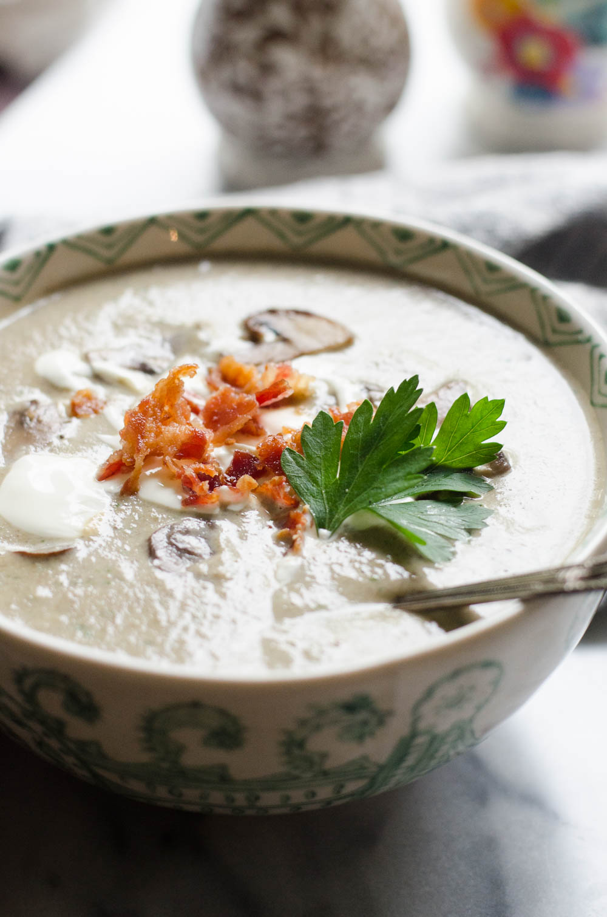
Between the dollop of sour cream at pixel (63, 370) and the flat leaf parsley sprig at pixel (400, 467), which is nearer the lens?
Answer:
the flat leaf parsley sprig
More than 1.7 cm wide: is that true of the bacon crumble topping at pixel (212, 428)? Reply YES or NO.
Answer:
YES
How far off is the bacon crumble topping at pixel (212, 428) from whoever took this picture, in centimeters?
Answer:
34.9 cm
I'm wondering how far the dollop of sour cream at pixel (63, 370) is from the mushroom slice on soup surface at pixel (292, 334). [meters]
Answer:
0.061 m
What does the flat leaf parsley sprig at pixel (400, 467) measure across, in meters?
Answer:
0.047 m
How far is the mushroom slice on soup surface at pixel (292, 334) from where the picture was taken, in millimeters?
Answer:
385 mm
